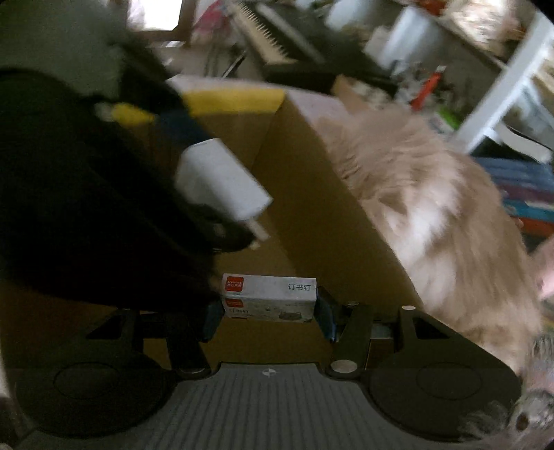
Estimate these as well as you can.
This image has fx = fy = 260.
The z-distance from the camera to the spot at (388,241) is 24.6 cm.
The z-distance from the camera to the spot at (327,151) is 18.0 cm.
The z-distance from the camera to the spot at (402,238) is 25.9 cm.
The z-distance from the camera to the spot at (256,287) is 12.9 cm.
The z-distance from the camera to the spot at (345,45) is 65.7 cm.
